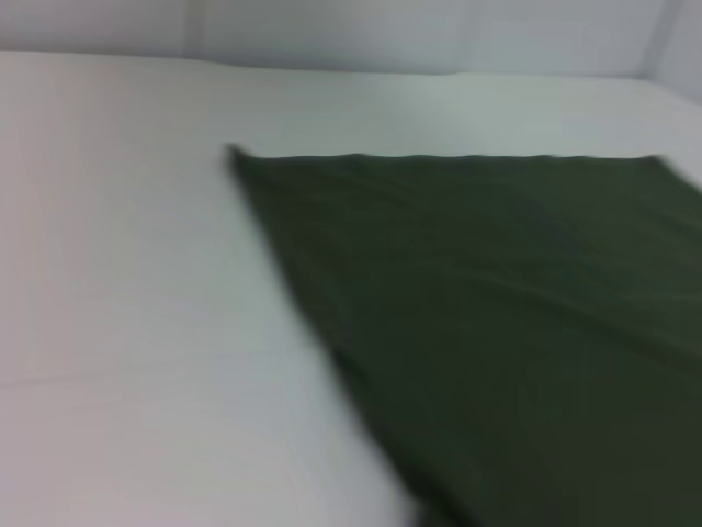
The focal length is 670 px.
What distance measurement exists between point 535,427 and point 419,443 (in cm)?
7.0

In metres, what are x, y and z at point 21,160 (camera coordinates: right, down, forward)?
(-0.262, -0.088, 0.550)

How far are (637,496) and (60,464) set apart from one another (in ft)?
0.90

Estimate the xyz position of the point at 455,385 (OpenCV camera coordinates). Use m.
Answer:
(0.064, 0.067, 0.383)

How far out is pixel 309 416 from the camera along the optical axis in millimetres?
348

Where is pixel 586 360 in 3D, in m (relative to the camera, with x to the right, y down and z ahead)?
(0.152, 0.058, 0.423)

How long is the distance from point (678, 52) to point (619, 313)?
2.696ft

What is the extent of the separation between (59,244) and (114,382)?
0.15 m

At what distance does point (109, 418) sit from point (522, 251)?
34.1 cm

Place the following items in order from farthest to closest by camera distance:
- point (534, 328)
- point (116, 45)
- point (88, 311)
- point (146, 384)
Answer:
point (116, 45)
point (534, 328)
point (88, 311)
point (146, 384)

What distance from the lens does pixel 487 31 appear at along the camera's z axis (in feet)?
3.16

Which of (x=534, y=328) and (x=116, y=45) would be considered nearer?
(x=534, y=328)

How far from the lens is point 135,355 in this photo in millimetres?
369

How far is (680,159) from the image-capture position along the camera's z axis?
788 millimetres

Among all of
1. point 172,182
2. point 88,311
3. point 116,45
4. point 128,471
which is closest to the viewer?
point 128,471

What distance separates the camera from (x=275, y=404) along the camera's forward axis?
13.88 inches

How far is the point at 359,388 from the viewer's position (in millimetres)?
371

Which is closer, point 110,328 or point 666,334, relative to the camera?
point 110,328

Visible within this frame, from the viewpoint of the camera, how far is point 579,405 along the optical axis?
1.264 feet

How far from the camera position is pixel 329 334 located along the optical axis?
409mm

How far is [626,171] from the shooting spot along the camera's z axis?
0.72 metres
